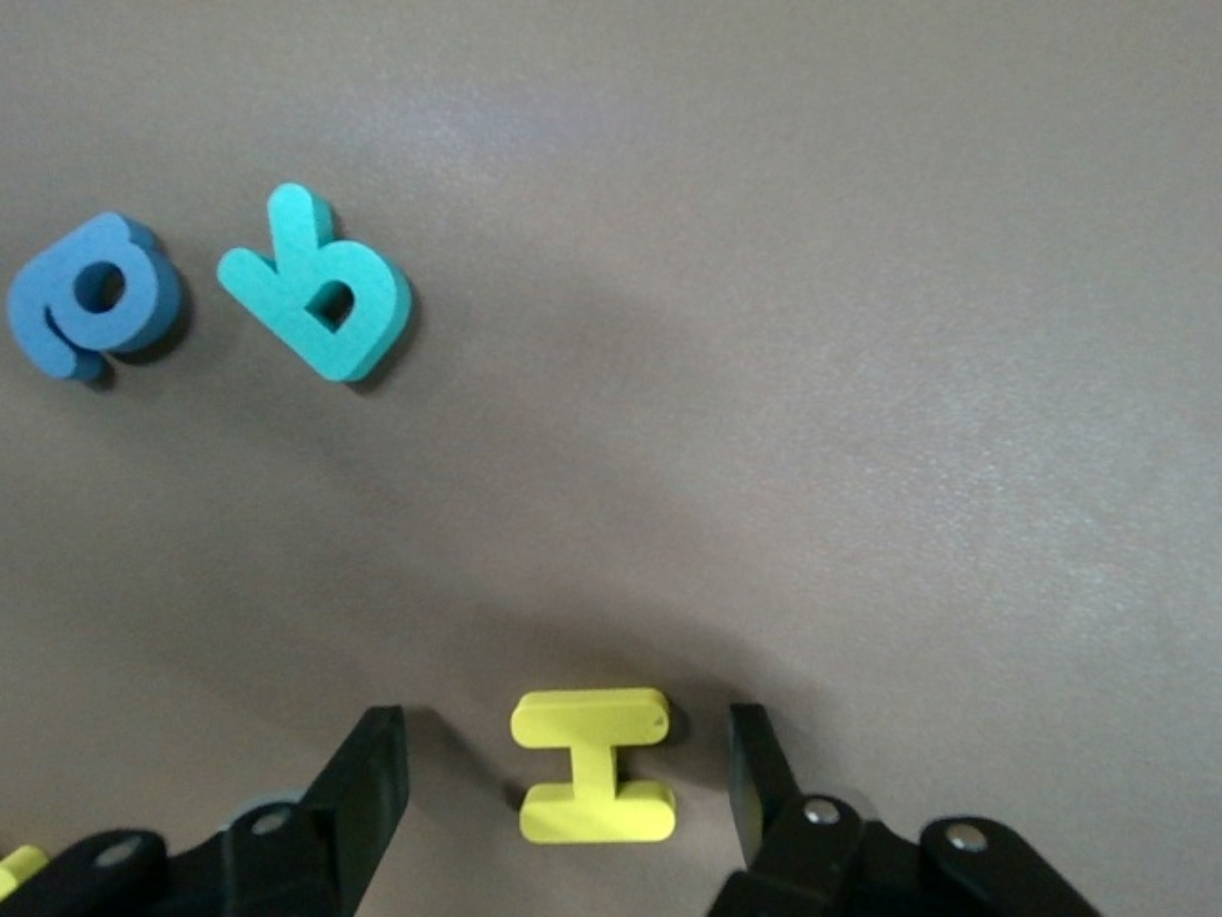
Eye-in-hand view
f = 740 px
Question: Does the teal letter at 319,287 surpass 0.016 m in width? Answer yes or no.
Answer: Yes.

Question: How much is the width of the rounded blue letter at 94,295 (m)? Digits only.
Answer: 0.034

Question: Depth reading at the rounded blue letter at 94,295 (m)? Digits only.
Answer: 0.151

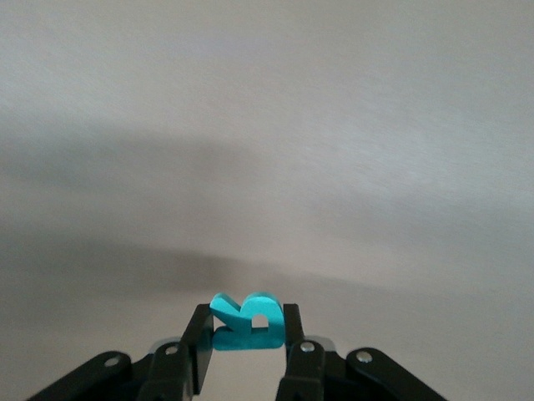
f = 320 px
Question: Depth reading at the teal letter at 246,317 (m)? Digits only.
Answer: 0.144

